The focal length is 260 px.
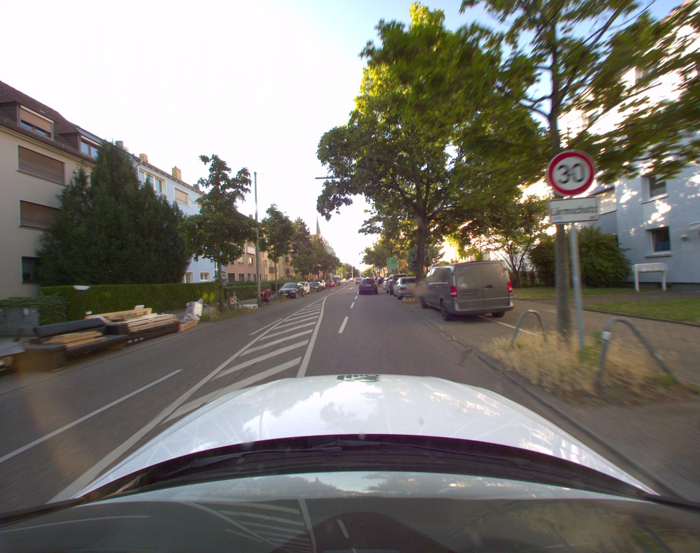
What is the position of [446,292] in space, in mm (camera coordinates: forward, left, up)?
(8155, -2851, -525)

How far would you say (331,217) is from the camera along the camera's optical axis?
1441 cm

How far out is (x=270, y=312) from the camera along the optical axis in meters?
14.1

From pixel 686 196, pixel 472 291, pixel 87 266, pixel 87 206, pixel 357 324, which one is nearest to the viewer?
pixel 472 291

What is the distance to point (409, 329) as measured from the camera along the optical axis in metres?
7.42

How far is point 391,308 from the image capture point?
1239 cm

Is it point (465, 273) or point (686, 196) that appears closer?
point (465, 273)

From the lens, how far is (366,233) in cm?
2611

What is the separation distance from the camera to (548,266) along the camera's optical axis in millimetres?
16121

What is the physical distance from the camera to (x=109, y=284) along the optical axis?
14.3m

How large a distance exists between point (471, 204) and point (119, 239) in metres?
18.3

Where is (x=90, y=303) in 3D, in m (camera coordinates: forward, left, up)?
(10.79, 10.88, -1.18)

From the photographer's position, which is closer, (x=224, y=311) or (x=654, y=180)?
(x=654, y=180)

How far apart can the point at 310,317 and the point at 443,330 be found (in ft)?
17.6

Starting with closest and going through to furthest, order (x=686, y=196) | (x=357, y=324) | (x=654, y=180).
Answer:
1. (x=654, y=180)
2. (x=357, y=324)
3. (x=686, y=196)

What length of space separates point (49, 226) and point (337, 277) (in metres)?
53.0

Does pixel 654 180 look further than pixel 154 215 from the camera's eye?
No

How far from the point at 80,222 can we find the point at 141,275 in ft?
16.1

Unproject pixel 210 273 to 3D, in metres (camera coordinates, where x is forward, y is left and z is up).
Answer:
(31.00, 17.07, 0.16)

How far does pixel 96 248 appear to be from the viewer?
1388 cm

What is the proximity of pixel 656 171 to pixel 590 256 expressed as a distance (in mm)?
13054

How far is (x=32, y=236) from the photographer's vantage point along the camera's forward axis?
47.9 ft

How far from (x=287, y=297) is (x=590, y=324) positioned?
2034cm
